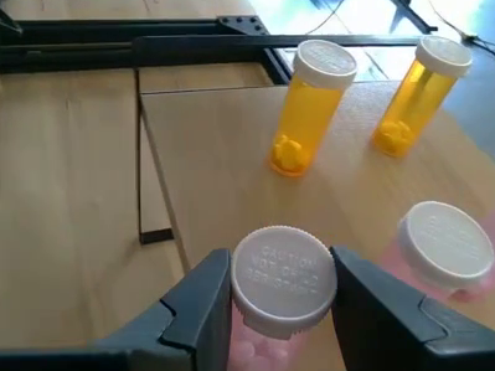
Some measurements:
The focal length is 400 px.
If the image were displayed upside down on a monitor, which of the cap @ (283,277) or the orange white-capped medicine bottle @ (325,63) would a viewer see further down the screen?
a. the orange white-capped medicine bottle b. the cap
a. the orange white-capped medicine bottle
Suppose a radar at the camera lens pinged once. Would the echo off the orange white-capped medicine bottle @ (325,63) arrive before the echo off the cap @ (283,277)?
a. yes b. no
b. no
